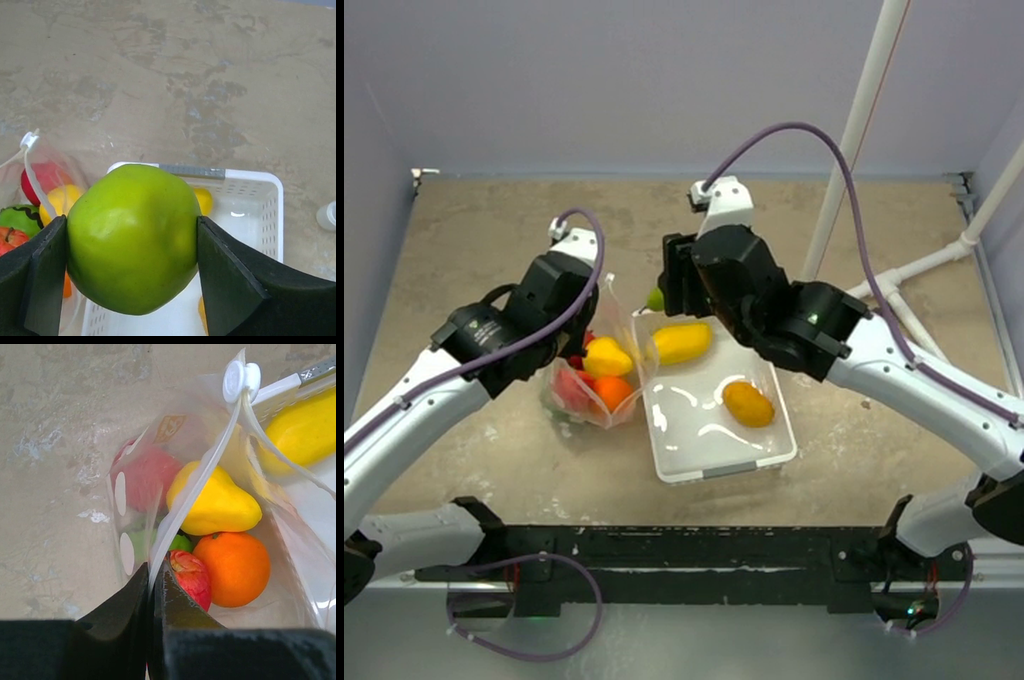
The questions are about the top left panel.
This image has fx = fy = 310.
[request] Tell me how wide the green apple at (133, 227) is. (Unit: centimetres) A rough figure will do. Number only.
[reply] 6
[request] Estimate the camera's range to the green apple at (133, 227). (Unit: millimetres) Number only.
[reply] 119
